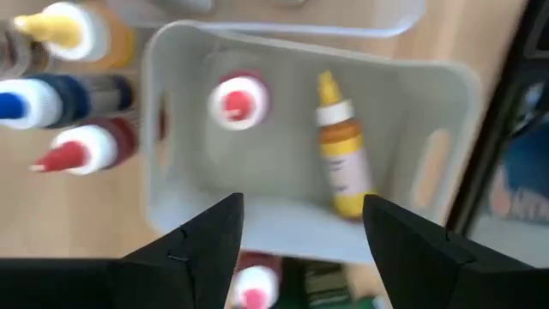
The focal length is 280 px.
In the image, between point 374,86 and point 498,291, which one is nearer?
point 498,291

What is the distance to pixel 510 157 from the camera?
0.841 feet

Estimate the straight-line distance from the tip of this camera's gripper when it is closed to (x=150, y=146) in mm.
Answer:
113

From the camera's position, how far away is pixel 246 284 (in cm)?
18.6

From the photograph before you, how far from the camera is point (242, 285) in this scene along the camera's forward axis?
7.34 inches

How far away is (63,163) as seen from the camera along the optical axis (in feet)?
0.47

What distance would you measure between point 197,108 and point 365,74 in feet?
0.48

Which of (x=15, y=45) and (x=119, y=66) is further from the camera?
(x=15, y=45)

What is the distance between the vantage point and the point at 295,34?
0.746 feet

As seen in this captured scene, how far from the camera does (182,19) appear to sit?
0.22 metres

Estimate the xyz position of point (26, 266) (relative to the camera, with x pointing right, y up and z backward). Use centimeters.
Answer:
(-3.2, -1.4, -3.5)

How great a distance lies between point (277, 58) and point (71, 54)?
14.2 centimetres

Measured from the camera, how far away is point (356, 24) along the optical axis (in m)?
0.22

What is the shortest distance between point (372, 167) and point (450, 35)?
128mm

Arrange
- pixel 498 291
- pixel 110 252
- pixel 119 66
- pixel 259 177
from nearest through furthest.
1. pixel 498 291
2. pixel 119 66
3. pixel 259 177
4. pixel 110 252

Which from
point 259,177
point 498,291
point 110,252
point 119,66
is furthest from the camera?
point 110,252

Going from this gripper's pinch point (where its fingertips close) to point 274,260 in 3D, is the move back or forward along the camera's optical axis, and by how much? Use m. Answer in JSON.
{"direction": "forward", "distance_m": 0.094}

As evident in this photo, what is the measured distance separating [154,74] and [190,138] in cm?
9.3

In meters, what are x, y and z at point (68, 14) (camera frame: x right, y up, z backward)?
(-0.103, 0.070, -0.135)

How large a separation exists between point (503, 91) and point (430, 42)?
0.08 meters

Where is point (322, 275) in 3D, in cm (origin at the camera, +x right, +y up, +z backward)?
(4.1, -10.8, -25.2)

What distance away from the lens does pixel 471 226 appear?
0.28 m

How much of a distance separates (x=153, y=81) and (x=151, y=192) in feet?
0.24

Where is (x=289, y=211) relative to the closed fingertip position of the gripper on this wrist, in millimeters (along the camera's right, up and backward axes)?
(1, -30, -141)

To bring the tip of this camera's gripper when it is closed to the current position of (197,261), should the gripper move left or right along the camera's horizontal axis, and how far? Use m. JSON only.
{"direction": "left", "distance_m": 0.028}

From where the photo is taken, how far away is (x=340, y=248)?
20.4cm
